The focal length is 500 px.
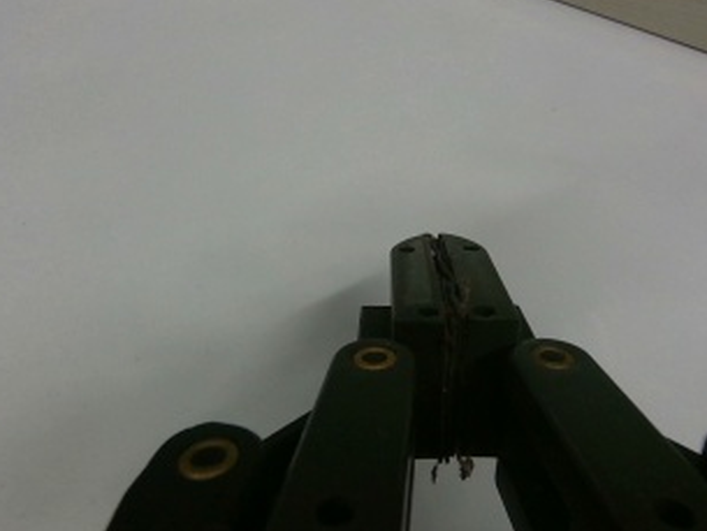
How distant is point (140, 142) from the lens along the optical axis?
18.2 centimetres

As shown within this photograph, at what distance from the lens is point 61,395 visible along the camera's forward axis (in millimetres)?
139

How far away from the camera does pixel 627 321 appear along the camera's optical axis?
13.8 cm

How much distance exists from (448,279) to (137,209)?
11.7cm

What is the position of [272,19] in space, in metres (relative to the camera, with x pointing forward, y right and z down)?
(0.208, -0.033, -0.101)

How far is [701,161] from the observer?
0.164 meters

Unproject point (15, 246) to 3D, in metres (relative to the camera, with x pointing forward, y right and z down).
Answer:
(0.162, -0.104, -0.006)

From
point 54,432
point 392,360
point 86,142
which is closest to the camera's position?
point 392,360

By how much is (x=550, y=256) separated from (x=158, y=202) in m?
0.126

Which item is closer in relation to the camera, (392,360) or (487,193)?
(392,360)

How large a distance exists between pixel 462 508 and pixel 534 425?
0.068m

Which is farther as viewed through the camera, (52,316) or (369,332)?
(52,316)

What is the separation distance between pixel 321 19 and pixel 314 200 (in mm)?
90

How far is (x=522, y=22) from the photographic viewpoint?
0.662 feet

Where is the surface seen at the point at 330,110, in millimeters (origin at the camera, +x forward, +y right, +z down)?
(184, -8, -57)

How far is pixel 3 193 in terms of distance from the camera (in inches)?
6.80

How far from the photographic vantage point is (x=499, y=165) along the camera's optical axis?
0.550 feet

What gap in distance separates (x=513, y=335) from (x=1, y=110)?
20.2 centimetres

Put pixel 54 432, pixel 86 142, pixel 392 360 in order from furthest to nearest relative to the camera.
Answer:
pixel 86 142
pixel 54 432
pixel 392 360

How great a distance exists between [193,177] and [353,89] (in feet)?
0.218

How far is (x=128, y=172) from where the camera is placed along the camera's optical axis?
17.6cm

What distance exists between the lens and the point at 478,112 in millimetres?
179
